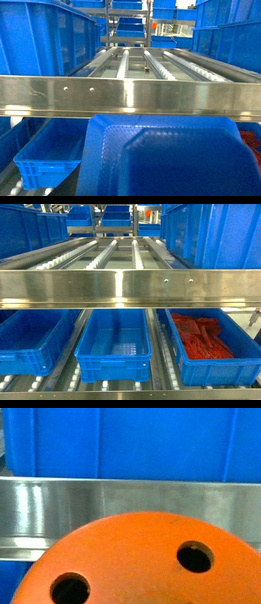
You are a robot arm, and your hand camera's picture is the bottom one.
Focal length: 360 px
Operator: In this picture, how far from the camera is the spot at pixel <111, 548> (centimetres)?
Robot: The spot at pixel <111, 548> has a depth from the camera of 8.3cm.
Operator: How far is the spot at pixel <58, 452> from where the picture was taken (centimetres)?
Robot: Seen from the camera, the spot at pixel <58, 452> lies at a depth of 36.7cm.
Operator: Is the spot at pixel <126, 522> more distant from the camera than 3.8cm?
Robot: yep
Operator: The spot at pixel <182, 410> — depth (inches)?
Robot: Relative to the camera, the spot at pixel <182, 410> sits at a depth of 14.5in.
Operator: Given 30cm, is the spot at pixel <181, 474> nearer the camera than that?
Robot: nope
